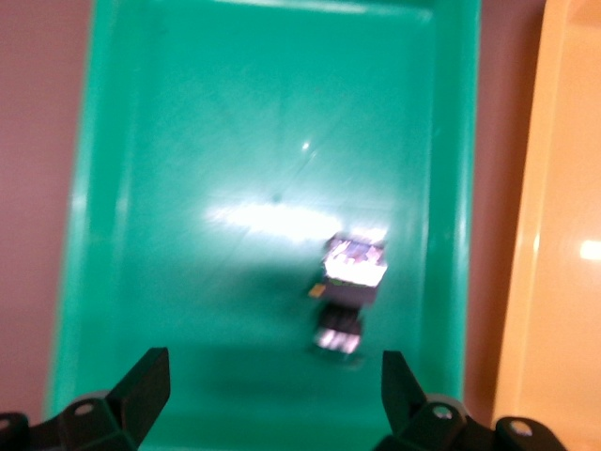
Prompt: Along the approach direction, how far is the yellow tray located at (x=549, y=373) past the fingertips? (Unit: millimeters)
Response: 77 millimeters.

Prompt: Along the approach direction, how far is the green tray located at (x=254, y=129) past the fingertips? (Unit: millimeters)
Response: 104 millimeters.

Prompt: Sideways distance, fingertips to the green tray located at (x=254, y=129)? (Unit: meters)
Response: 0.02 meters left.

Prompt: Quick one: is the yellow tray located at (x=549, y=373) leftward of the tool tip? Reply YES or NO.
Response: NO.

